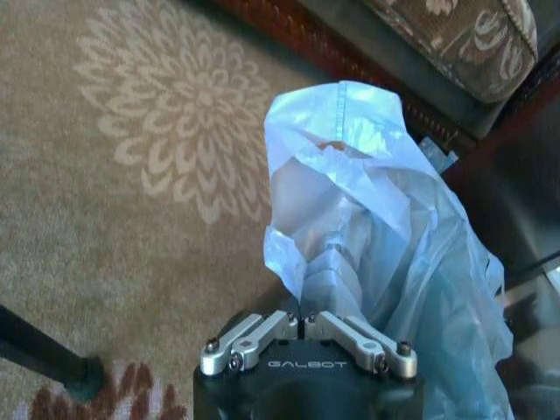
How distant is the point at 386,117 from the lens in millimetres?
270

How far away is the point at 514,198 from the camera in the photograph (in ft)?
1.710

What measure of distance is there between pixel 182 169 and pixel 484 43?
31.75 inches

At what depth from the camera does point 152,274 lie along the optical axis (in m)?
0.397

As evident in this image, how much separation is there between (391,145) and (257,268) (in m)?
0.302

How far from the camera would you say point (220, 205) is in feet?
1.678

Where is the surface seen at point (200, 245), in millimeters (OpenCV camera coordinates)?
(-133, 38, 457)

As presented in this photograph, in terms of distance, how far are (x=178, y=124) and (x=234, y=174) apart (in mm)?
125

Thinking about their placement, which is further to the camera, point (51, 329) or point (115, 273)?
point (115, 273)

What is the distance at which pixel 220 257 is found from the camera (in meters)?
0.468

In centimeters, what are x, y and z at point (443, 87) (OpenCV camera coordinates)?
(53.0, -31.3, 94.4)

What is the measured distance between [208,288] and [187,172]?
161 mm

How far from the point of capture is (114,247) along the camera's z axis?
0.382 m

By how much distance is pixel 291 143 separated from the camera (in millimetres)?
269

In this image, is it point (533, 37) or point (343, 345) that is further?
point (533, 37)

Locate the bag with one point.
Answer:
(377,227)

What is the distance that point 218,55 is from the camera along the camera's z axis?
2.236 feet

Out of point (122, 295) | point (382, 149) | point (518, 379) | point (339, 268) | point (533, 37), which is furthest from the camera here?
point (533, 37)
